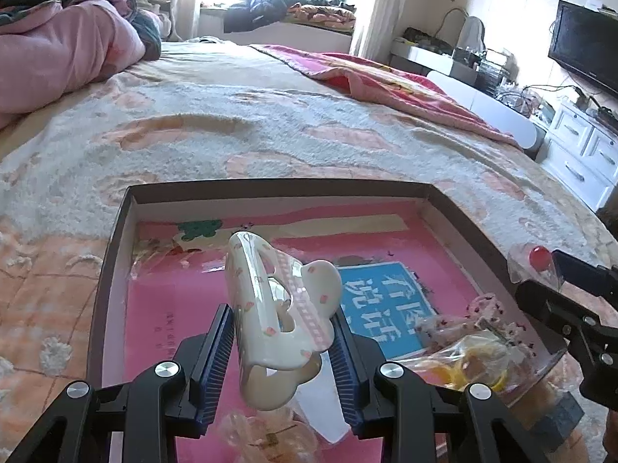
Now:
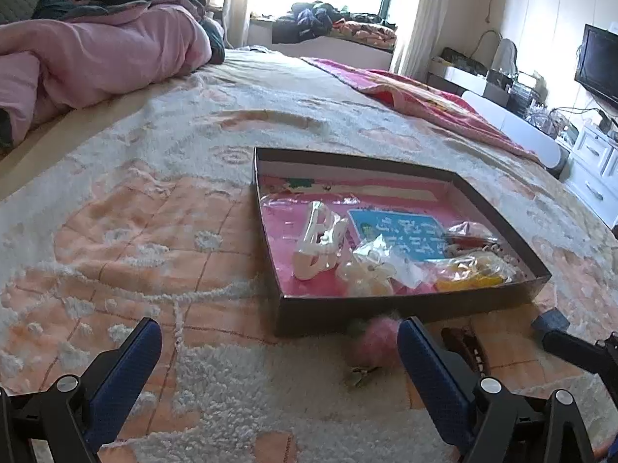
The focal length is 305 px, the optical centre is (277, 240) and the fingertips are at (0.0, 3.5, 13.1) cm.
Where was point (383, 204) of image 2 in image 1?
[325, 250]
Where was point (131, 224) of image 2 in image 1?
out of view
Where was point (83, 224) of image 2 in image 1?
out of view
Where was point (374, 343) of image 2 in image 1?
out of view
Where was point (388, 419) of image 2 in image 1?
out of view
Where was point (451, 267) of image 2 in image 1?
[428, 372]
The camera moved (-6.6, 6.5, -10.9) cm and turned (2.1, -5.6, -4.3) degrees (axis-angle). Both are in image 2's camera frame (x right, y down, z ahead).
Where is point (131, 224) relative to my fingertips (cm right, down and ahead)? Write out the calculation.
Same point in image 1: out of view, so can't triangulate
Depth by eye: about 25.8 cm
Right of the camera: about -13.5 cm
Down from the camera: about -1.5 cm
From the fingertips = (right, down, depth) - fingertips = (-13.5, -1.5, 25.8) - (0.0, 3.5, 13.1) = (-13.5, -5.0, 12.7) cm
Between the fingers? no
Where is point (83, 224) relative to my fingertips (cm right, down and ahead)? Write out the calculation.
Same point in image 1: out of view, so can't triangulate
Depth by eye: about 24.3 cm
Right of the camera: about -18.2 cm
Down from the camera: about -1.6 cm
From the fingertips = (right, down, depth) - fingertips = (-18.2, -1.6, 24.3) - (0.0, 3.5, 13.1) = (-18.2, -5.1, 11.2) cm
Between the fingers? no
